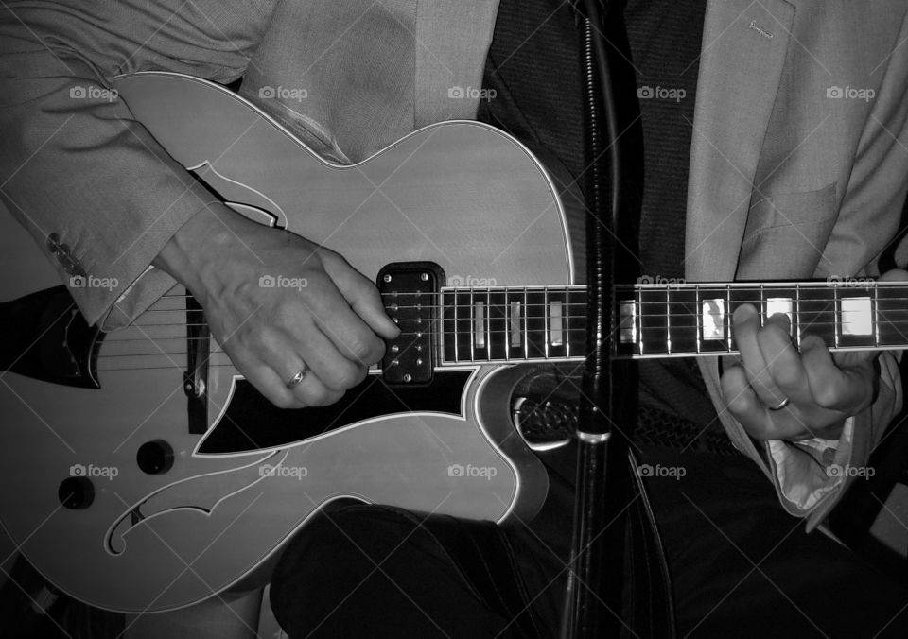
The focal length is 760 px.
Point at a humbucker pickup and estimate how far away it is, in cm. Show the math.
Location: (410, 319)
Edges: (409, 385), (412, 262)
Span in the image = √((412 − 409)² + (385 − 262)²) = 123 px
Physical span ≈ 9.0 cm
Distance = focal length × physical span ÷ span in the image = 760 × 9.0 ÷ 123 = 55.6 cm
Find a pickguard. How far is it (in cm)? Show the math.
Location: (315, 422)
Edges: (200, 444), (464, 386)
Span in the image = √((464 − 200)² + (444 − 386)²) = 270 px
Physical span ≈ 20.1 cm
Distance = focal length × physical span ÷ span in the image = 760 × 20.1 ÷ 270 = 56.6 cm
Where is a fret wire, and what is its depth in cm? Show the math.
Location: (546, 319)
Edges: (546, 286), (546, 358)
Span in the image = 358 − 286 = 72 px
Physical span ≈ 5.2 cm
Distance = focal length × physical span ÷ span in the image = 760 × 5.2 ÷ 72 = 54.9 cm
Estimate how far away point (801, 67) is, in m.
0.589
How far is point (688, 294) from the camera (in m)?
0.553
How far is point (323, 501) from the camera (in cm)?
56.5
